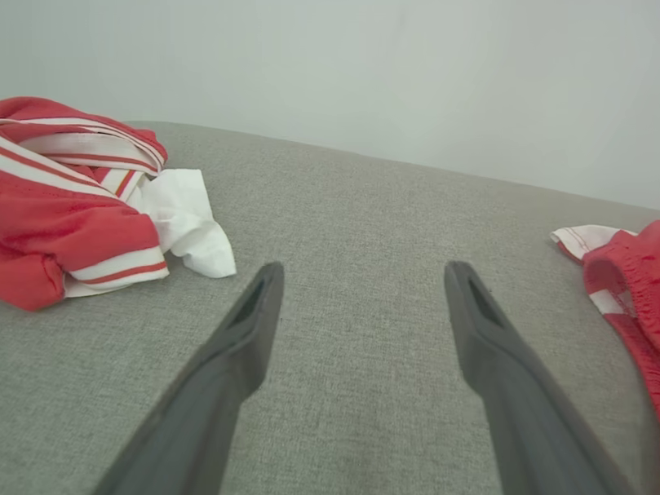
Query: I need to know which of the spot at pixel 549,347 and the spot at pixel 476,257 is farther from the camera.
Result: The spot at pixel 476,257.
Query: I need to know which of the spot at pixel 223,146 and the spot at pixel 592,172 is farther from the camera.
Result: The spot at pixel 592,172.
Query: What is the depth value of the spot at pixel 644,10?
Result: 46.9 cm.
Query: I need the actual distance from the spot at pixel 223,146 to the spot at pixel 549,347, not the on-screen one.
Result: 35.3 cm.
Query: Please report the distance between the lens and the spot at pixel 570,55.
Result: 51.0 cm.
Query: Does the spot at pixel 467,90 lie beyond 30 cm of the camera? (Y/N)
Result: Y.
